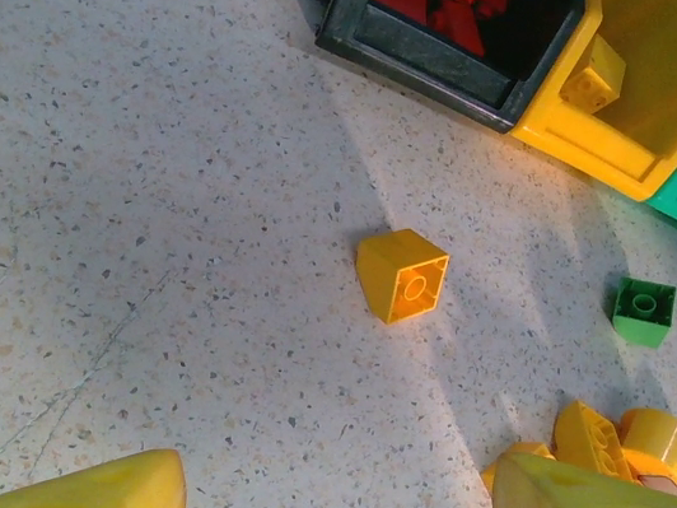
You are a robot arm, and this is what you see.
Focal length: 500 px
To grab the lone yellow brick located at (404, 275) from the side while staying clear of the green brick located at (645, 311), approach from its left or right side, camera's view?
Left
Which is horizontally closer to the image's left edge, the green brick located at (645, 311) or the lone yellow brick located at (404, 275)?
The lone yellow brick
